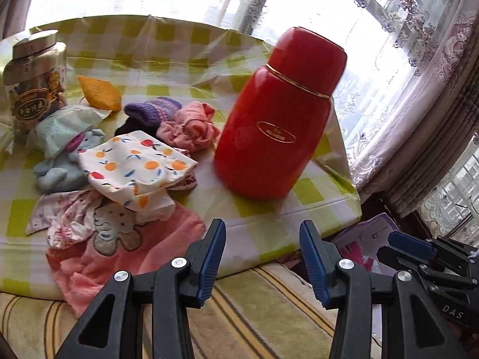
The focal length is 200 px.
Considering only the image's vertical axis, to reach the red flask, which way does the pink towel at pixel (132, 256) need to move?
up
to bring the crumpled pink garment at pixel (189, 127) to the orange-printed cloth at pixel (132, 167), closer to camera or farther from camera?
closer
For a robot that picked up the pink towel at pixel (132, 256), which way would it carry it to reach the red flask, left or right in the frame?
right
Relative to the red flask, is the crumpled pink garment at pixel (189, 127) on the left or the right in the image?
left
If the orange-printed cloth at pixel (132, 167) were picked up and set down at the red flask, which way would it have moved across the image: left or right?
right
